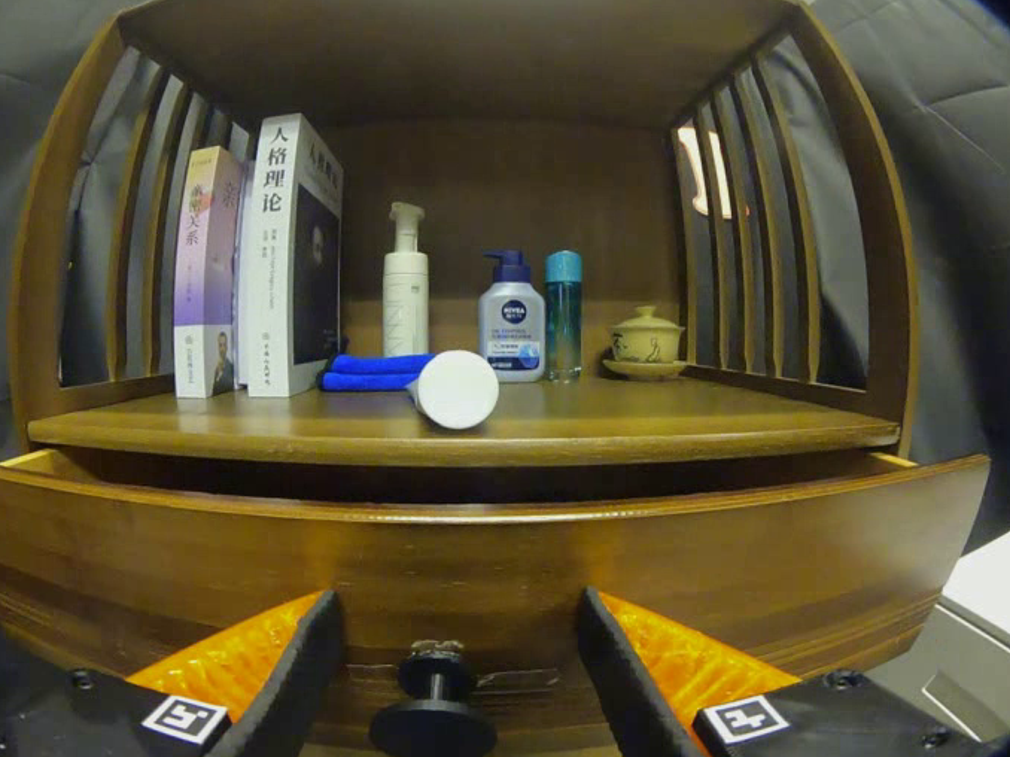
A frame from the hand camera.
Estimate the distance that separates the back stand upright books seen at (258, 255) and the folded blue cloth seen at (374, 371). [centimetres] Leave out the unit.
14.0
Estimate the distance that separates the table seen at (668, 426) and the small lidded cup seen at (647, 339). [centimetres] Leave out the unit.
24.0
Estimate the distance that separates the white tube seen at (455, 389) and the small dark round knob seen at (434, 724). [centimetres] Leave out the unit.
15.6
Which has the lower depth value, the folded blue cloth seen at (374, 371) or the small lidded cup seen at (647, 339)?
folded blue cloth
